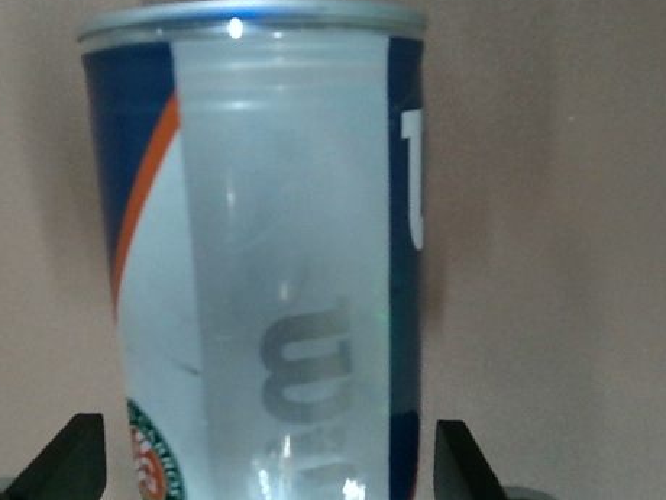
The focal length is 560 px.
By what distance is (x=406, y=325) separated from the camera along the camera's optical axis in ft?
0.413

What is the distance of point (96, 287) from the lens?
176mm

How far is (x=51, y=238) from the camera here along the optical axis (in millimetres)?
172

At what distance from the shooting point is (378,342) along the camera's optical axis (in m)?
0.117

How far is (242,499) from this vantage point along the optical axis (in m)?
0.114

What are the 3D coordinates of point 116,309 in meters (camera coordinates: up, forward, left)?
(-0.012, 0.113, 0.045)

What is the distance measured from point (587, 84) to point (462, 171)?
0.137 feet

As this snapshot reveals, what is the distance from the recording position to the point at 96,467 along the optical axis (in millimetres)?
143

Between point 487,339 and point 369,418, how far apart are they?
0.076 meters

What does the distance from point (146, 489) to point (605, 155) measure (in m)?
0.151

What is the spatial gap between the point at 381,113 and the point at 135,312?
0.061 metres

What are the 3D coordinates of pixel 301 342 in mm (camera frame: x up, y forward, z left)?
(-18, 108, 6)

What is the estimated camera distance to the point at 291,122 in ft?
0.321

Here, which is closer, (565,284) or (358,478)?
(358,478)

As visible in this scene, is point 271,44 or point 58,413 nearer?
point 271,44

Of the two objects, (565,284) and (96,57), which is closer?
(96,57)

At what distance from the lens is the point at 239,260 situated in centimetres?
10.2
